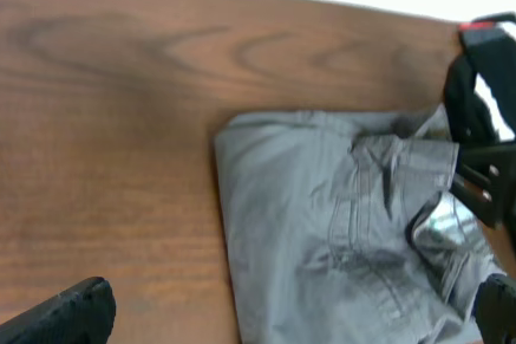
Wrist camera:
my fingertips and the grey cloth at pixel (x=360, y=258), less than 48 centimetres apart? (yes/no) Answer: Yes.
